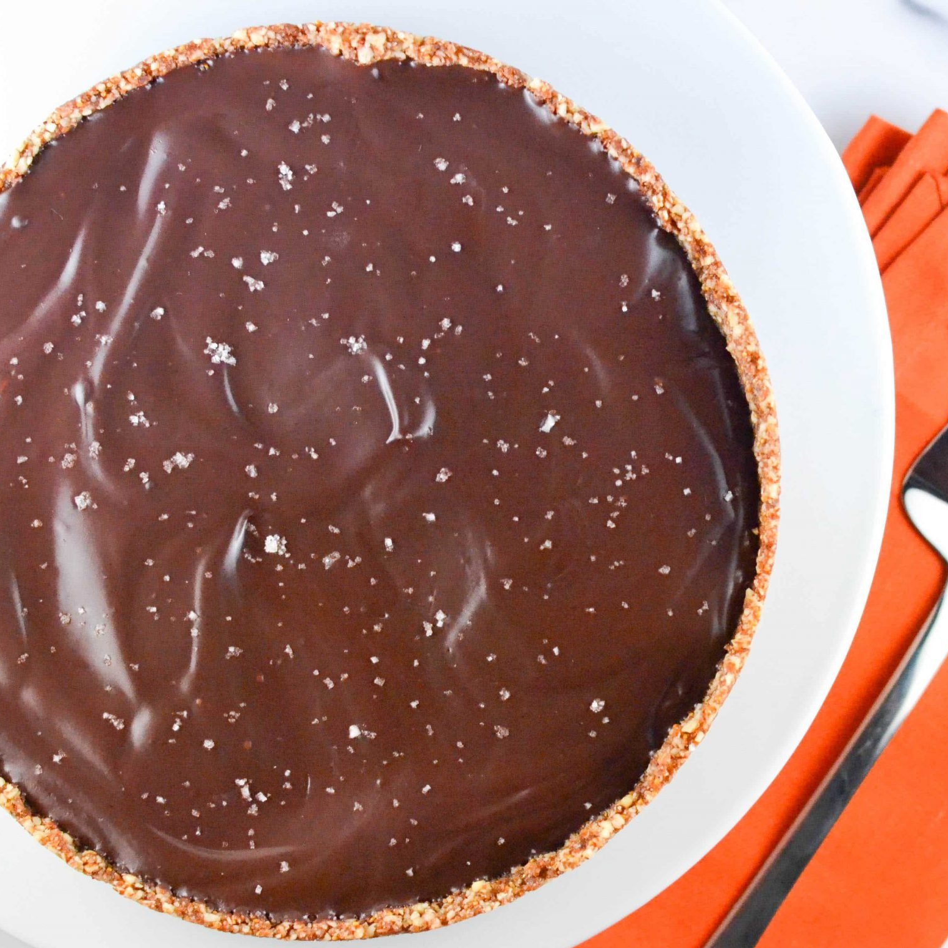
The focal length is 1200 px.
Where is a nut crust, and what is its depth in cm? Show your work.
Pixel: (676, 738)
Opposite edges: (70, 866), (593, 118)
Size in pixels = √((593 - 70)² + (866 - 118)²) = 913 px
Physical size ≈ 23.6 cm
Depth = focal length × physical size / size in pixels = 1200 × 23.6 / 913 = 31.0 cm
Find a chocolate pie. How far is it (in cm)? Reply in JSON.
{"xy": [321, 484], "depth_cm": 30.7}
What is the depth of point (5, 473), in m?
0.307
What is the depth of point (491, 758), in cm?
31.5
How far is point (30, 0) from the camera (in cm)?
33.0
